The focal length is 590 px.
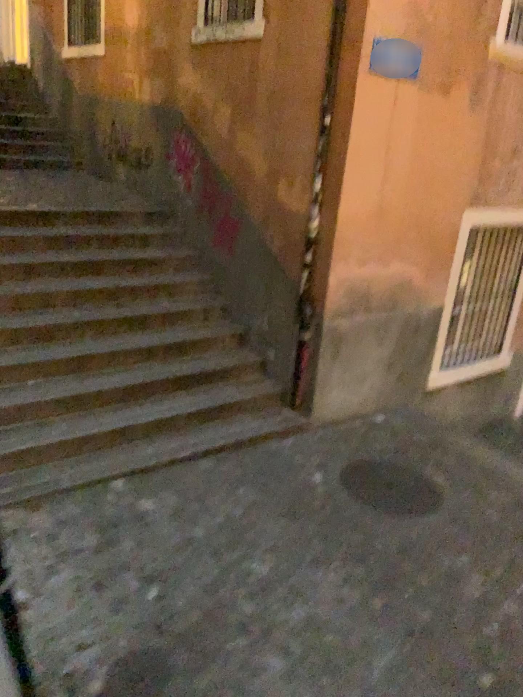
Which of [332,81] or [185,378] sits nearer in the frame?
[332,81]

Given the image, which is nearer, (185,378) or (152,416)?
(152,416)

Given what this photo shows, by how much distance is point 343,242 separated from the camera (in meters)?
4.47

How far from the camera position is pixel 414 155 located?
4672mm

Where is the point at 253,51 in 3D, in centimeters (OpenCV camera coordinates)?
(-6, -235, 476)

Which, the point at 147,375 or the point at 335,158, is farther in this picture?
the point at 147,375

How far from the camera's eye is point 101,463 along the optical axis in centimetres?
393

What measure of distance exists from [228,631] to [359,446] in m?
2.11

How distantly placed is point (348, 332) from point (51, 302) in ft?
8.13

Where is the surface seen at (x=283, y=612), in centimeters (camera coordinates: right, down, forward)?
(11, 134, 289)

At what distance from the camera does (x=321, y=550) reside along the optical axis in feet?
11.1

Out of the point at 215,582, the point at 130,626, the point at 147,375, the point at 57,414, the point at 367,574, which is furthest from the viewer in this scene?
the point at 147,375

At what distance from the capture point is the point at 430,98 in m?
4.61

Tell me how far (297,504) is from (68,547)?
1.42 meters

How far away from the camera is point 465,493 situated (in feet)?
13.5

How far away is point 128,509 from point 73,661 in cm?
109

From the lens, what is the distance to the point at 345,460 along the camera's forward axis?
4.34 m

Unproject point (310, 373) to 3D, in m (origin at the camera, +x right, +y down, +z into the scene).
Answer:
(0.41, 0.27, 4.84)

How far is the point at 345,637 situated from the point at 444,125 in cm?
396

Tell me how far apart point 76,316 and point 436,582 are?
326 cm

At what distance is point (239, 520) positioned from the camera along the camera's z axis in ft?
11.7

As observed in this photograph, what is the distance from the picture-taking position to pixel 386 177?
14.8 ft

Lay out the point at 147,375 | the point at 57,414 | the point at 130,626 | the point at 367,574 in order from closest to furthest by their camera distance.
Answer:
the point at 130,626 → the point at 367,574 → the point at 57,414 → the point at 147,375
